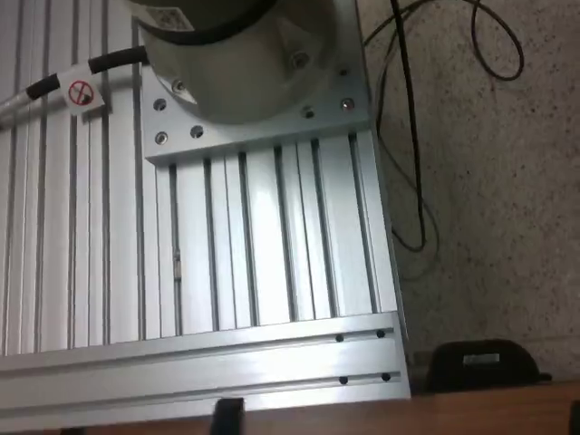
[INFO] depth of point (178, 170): 461 mm.
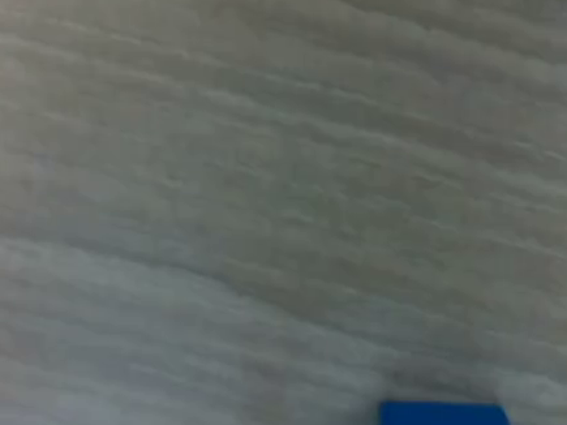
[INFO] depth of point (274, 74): 150 mm.
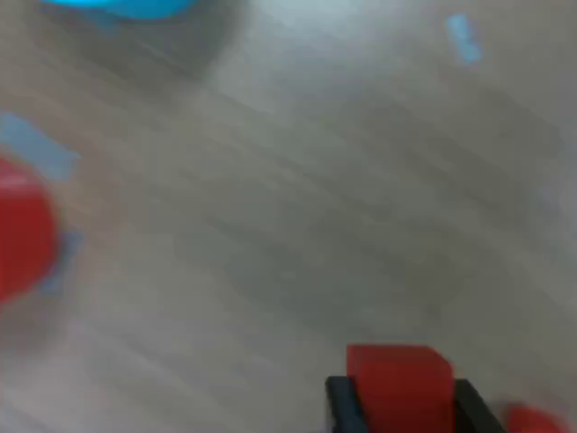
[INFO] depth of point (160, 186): 298 mm.
